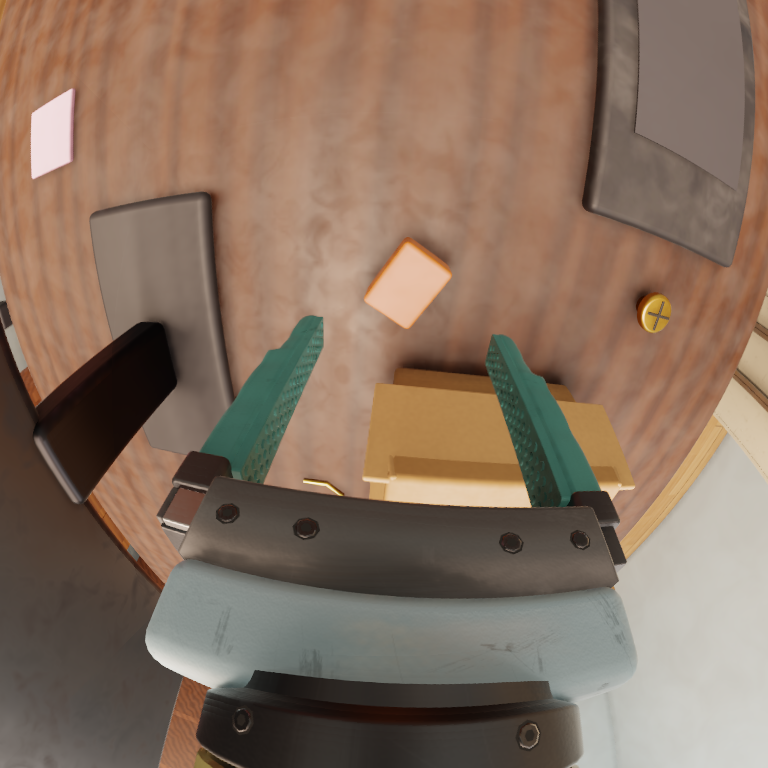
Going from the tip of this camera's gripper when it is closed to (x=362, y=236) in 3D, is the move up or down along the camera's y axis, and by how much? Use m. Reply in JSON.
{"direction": "up", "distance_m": 0.099}

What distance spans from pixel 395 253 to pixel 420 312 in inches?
1.99

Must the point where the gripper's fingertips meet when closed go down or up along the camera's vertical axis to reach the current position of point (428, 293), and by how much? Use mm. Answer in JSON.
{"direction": "up", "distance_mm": 48}

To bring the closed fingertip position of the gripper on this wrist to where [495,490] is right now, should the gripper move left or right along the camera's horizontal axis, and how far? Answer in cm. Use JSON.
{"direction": "right", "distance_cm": 6.2}

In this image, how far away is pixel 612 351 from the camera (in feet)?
0.99

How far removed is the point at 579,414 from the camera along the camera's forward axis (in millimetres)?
264

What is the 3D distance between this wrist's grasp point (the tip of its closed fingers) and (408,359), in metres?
0.16

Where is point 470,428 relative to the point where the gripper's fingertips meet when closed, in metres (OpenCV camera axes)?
(0.052, 0.054, 0.081)

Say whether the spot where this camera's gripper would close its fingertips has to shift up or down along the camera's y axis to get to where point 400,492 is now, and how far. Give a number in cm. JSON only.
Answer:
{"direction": "down", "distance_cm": 9.2}

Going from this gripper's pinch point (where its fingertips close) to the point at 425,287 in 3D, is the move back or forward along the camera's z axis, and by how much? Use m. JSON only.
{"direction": "forward", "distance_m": 0.090}

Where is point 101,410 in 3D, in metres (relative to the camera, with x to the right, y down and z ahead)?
(-0.226, 0.021, 0.213)

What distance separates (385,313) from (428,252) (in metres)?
0.06

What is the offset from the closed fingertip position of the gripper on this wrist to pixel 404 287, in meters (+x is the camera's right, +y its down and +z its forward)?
(0.005, -0.052, 0.091)

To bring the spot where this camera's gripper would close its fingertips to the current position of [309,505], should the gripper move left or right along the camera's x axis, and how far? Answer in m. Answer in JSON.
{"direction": "left", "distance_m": 0.025}

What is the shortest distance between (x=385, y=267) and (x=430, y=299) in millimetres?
43

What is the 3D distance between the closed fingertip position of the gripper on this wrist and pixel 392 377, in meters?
0.17

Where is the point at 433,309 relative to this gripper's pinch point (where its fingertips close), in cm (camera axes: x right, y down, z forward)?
(3.2, -4.4, 13.0)

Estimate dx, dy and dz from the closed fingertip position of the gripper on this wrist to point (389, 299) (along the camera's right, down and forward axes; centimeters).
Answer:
(-0.7, -4.4, 9.7)

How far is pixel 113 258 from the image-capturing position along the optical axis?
10.22 inches

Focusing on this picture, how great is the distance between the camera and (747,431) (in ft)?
1.73
